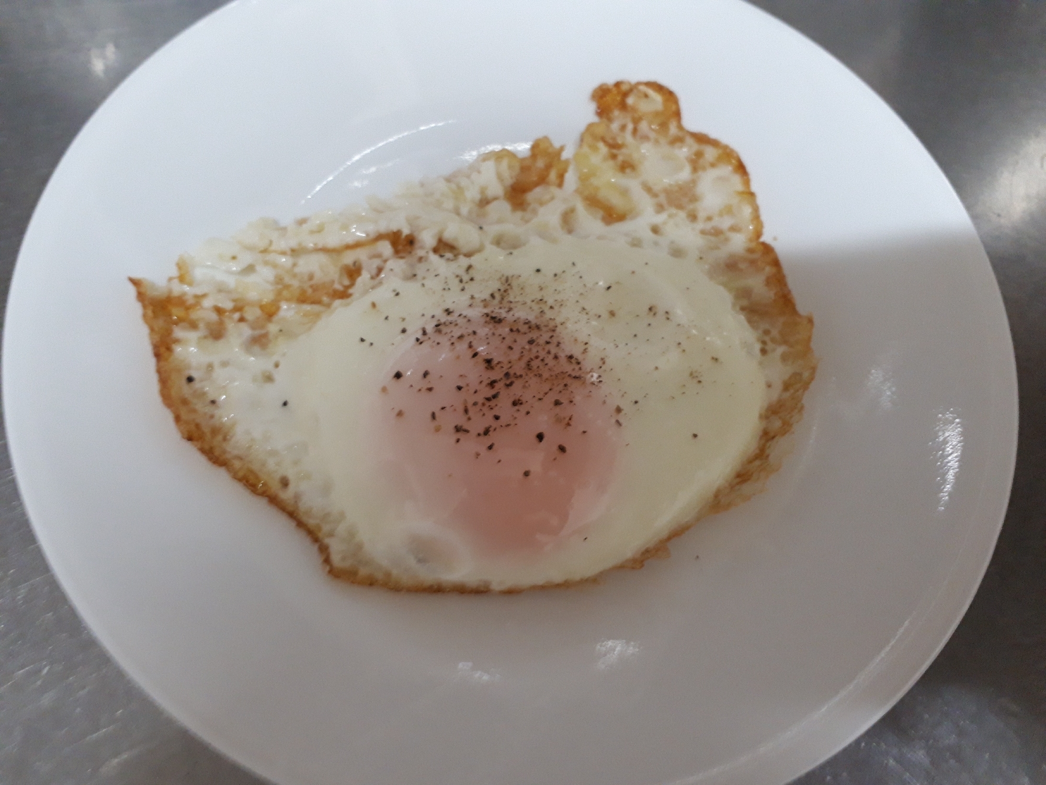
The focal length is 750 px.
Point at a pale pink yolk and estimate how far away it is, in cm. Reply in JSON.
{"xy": [497, 433], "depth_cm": 12.8}
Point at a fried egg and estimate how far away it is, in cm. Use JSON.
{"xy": [499, 360], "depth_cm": 13.3}
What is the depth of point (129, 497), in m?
0.119
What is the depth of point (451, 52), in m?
0.153
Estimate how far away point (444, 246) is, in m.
0.146
